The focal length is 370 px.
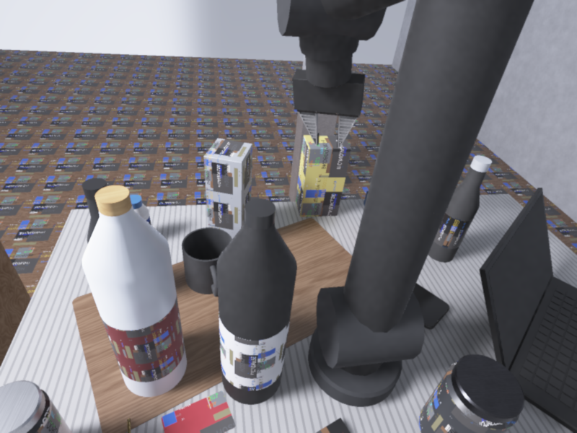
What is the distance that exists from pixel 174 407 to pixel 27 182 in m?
2.347

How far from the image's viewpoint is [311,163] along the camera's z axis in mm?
773

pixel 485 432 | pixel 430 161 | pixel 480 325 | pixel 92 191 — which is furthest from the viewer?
pixel 480 325

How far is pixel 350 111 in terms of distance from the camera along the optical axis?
1.884ft

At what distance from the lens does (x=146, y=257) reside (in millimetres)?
376

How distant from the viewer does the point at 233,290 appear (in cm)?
37.3

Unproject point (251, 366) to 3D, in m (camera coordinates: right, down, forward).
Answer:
(-0.045, 0.183, 0.450)

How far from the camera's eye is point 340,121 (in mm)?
602

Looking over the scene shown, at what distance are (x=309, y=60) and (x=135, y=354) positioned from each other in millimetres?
444

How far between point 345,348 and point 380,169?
0.232 metres

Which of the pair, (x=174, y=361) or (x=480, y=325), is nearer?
(x=174, y=361)

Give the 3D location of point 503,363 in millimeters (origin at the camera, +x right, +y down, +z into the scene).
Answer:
(327, 223, 559)

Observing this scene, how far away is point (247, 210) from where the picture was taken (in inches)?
13.80

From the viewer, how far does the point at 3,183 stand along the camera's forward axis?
2245 mm

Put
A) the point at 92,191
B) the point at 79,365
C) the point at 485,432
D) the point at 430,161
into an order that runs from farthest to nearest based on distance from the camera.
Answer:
1. the point at 79,365
2. the point at 92,191
3. the point at 485,432
4. the point at 430,161

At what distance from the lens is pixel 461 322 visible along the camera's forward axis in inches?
25.96

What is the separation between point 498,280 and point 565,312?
257mm

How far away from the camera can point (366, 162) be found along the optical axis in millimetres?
2854

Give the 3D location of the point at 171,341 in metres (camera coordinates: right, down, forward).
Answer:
(-0.149, 0.159, 0.467)

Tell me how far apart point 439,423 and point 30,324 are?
614 millimetres

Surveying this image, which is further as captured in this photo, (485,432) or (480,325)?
(480,325)

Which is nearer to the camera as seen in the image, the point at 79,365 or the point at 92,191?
the point at 92,191

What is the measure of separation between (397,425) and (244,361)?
0.791 ft
